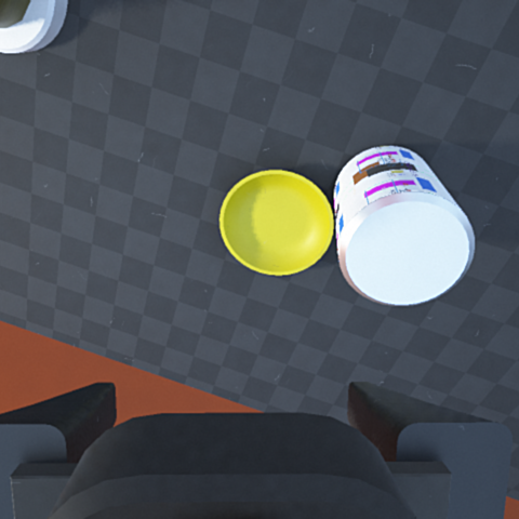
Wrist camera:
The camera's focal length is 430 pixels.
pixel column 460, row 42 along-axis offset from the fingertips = 15 cm
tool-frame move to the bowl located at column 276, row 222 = 4 cm to the right, 5 cm up and 21 cm forward
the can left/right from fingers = 9 cm to the right
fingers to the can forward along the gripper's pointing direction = 8 cm
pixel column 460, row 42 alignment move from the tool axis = 15 cm to the right and 18 cm up
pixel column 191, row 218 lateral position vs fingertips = 4 cm to the left
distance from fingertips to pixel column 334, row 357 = 28 cm
